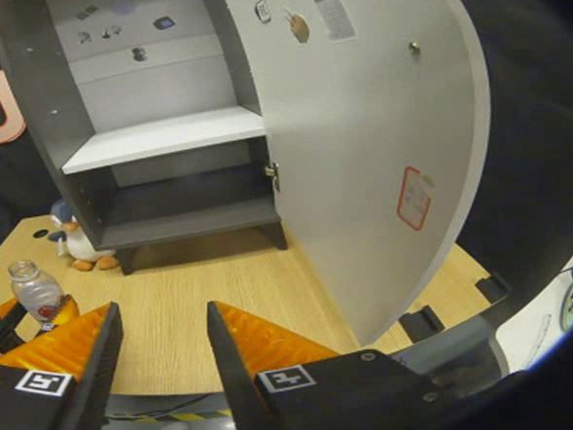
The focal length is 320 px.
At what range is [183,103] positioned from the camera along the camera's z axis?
31.19 inches

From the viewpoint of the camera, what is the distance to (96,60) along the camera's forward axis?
1.964 ft

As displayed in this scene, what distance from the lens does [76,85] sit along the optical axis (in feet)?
1.968

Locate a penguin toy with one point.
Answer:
[75, 234]

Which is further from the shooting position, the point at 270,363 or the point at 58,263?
the point at 58,263

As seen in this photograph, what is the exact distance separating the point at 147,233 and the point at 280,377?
635 millimetres

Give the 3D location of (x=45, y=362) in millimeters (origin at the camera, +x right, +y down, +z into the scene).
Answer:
(-72, 61, 69)

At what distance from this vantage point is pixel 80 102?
62.3 centimetres

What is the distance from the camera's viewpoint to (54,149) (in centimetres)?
43.8

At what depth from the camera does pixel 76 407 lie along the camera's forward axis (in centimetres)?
5.5

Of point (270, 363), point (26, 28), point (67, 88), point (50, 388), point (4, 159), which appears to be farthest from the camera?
point (4, 159)

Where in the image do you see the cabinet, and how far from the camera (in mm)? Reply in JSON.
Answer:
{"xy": [156, 75], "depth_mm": 707}

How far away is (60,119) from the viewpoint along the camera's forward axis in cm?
48.1

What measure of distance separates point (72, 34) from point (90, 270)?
714mm

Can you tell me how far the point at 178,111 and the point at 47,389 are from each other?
2.881 ft

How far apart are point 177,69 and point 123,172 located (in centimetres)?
38.7

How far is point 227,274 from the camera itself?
670mm

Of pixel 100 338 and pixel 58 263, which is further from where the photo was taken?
pixel 58 263

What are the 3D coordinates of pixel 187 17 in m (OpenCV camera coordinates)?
(-0.211, -0.605, 0.653)
